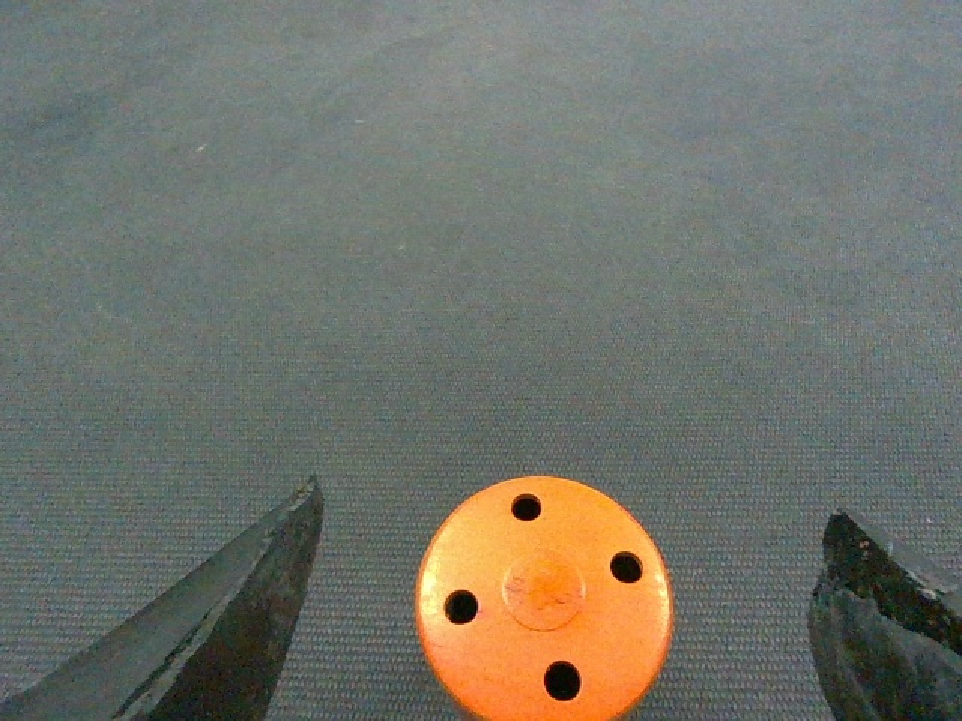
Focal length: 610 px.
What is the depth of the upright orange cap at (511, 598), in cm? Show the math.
Actual size ≈ 4.3 cm
Endpoints: (417, 598), (672, 598)
Size in the image = 672 - 417 = 255 px
Depth = focal length * actual size / size in the image = 610 * 4.3 / 255 = 10.3 cm
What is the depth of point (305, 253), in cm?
30.8
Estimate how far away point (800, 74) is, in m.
0.441
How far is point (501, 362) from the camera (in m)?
0.249
